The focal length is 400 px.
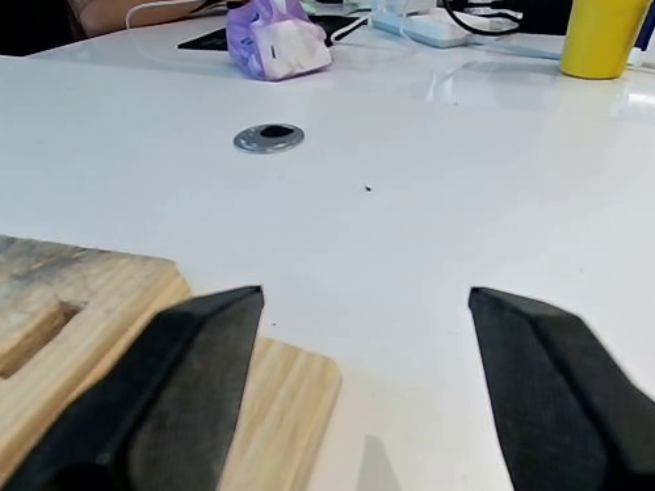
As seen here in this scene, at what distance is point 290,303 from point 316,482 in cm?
8.5

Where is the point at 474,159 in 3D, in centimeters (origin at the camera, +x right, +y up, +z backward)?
(11.2, 6.5, -30.3)

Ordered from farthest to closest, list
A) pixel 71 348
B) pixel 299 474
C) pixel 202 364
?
pixel 71 348 > pixel 299 474 > pixel 202 364

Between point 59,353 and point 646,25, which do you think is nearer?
point 59,353

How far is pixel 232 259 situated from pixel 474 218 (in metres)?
0.144

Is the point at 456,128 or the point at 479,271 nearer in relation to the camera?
the point at 479,271

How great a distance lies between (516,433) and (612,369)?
0.023 metres

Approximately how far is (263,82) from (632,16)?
1.293 feet

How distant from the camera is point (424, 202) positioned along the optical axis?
257 millimetres

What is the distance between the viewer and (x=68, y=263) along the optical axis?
18.9 cm

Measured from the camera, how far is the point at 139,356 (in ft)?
0.217

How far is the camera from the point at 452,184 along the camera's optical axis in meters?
0.274

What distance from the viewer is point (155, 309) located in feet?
0.559

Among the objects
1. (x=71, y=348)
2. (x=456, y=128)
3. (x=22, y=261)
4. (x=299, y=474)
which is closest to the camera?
(x=299, y=474)

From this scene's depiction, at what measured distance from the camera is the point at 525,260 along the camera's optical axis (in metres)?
0.204

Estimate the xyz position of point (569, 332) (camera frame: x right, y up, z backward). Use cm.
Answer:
(4.2, -1.5, -6.5)

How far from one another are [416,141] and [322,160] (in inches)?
3.28

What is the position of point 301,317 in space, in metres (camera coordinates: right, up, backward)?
(-0.012, -0.033, -0.184)

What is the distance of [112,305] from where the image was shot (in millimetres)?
163

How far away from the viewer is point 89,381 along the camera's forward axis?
5.55 inches

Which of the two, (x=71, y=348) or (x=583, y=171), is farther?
(x=583, y=171)

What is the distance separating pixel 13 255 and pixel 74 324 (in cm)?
7.0

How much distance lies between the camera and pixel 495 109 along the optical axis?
0.384 meters
